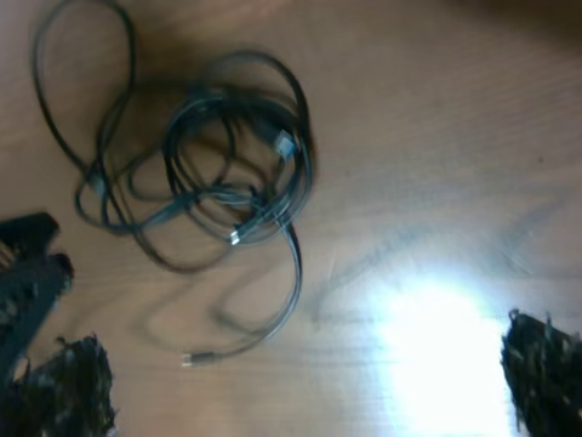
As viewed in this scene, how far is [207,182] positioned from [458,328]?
223 mm

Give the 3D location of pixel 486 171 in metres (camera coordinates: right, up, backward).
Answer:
(0.122, 0.029, -0.243)

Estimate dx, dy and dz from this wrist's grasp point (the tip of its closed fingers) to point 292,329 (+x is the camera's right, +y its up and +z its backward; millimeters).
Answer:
(1, -57, -230)

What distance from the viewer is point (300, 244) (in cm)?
30.7

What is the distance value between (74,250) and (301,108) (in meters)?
0.299

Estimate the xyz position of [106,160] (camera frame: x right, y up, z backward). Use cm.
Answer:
(-17.7, 5.5, -37.8)

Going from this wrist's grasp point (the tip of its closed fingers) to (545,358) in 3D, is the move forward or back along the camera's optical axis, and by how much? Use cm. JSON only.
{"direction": "back", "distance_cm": 2.0}

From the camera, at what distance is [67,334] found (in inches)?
17.94

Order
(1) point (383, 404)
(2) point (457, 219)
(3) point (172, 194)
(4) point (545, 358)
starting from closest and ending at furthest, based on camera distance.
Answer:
(4) point (545, 358) → (2) point (457, 219) → (1) point (383, 404) → (3) point (172, 194)

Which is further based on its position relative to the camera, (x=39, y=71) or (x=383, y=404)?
(x=39, y=71)

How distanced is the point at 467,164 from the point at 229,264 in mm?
202

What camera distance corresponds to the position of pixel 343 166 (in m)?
0.281

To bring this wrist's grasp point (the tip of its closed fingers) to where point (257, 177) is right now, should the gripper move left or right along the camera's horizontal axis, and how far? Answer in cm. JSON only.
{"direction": "left", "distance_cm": 2.7}

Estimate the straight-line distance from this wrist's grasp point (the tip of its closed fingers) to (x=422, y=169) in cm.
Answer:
19.7

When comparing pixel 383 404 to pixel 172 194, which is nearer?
pixel 383 404

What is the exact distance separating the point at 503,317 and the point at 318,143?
0.172 m

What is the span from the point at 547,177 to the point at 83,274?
43.2 cm

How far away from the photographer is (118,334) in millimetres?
417

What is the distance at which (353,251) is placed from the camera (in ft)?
0.951

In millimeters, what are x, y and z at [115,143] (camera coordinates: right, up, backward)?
(-164, 70, -368)

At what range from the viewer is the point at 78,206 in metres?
0.407

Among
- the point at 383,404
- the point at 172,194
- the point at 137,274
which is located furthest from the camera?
the point at 137,274

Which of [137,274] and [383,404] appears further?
[137,274]

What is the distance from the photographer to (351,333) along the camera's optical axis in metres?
0.303

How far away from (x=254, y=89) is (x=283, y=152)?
0.175 ft

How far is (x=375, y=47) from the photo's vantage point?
257 mm

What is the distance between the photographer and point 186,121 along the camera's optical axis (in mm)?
331
